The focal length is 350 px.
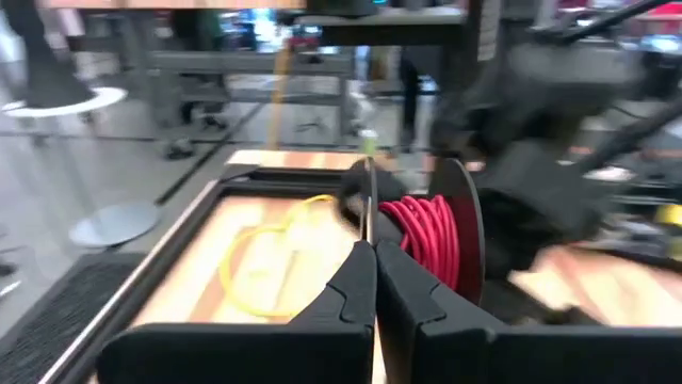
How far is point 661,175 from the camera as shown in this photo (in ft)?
1.90

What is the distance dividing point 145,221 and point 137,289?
1.53 meters

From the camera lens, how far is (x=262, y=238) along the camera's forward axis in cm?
48.0

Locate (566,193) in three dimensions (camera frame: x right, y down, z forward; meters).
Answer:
(0.112, -0.001, 0.173)

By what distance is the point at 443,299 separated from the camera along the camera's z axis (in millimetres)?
67

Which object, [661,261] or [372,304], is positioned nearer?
[372,304]

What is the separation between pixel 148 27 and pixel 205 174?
3.139 feet

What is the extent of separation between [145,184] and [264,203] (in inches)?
74.06

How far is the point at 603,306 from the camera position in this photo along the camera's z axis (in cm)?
37.7

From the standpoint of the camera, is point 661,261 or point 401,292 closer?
point 401,292

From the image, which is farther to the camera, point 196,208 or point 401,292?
point 196,208

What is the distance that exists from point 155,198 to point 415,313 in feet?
7.11

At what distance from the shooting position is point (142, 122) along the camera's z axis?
3.06m

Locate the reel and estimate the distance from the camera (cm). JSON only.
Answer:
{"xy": [433, 232], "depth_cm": 12.7}

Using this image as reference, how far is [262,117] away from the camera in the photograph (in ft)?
10.27

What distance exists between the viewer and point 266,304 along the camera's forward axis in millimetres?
379

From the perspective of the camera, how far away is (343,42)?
0.80 metres

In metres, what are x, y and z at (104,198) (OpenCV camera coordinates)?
(-1.358, 0.020, 1.943)
